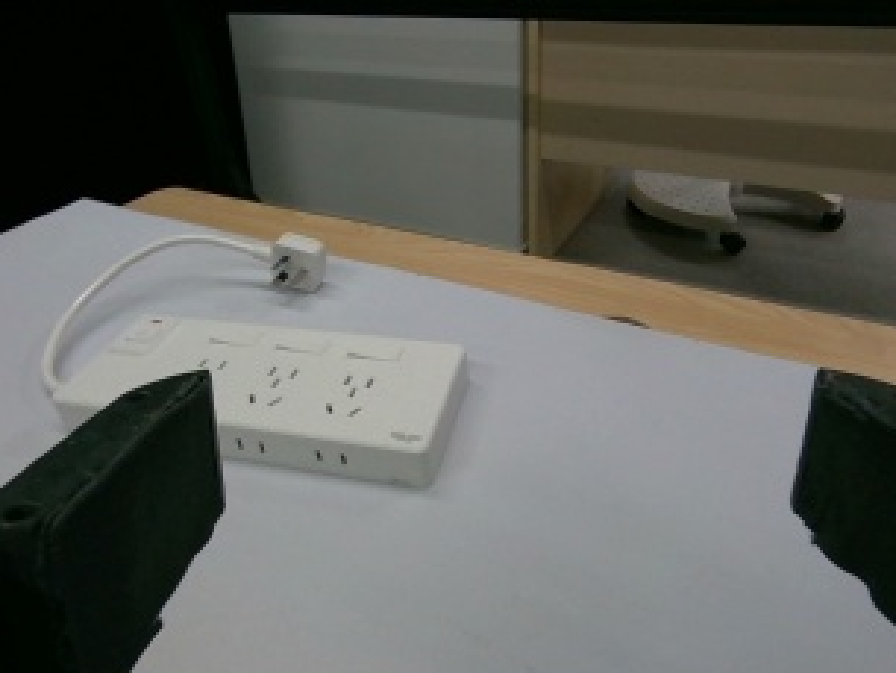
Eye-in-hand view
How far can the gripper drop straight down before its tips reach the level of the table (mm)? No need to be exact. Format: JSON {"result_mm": 157}
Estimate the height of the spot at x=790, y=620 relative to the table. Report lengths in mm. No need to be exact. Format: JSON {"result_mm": 0}
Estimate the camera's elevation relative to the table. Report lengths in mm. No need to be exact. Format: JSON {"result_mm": 227}
